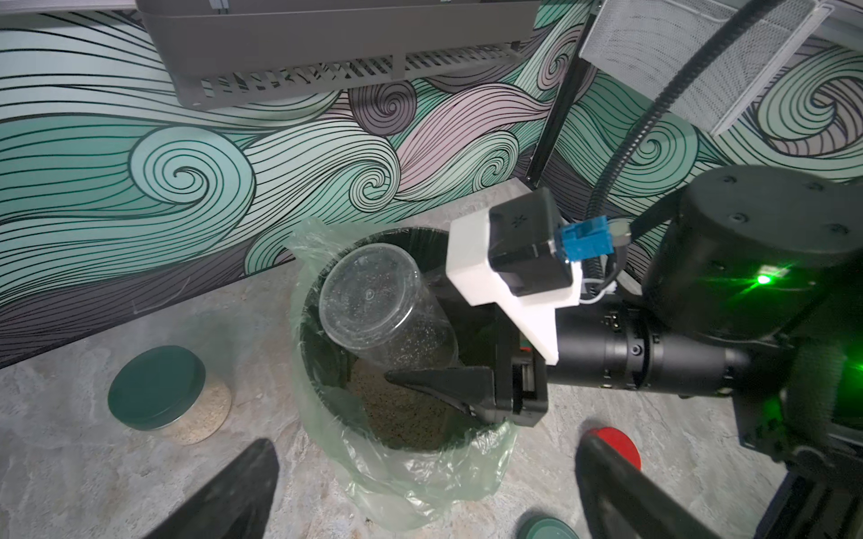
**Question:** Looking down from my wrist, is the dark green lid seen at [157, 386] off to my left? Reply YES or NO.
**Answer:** YES

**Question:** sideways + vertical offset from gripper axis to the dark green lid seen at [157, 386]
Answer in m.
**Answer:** left 0.292; down 0.161

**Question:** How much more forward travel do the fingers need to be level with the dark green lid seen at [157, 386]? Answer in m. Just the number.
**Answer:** 0.180

